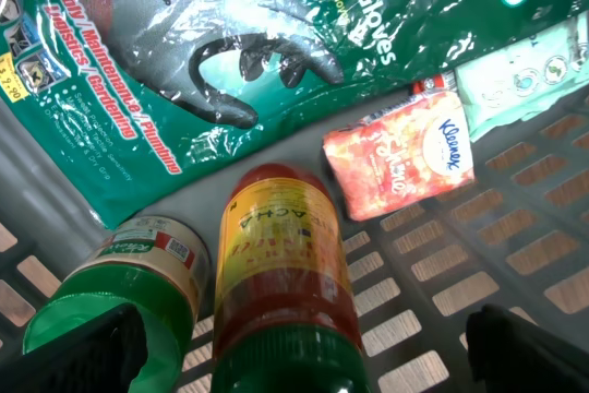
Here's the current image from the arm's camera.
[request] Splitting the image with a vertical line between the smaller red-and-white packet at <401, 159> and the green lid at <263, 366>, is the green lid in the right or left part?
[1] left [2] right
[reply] 1
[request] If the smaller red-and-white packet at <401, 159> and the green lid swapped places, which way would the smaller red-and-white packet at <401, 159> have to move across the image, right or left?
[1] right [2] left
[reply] 2
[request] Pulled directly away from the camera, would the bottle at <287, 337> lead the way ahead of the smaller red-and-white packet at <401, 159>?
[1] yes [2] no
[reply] 2
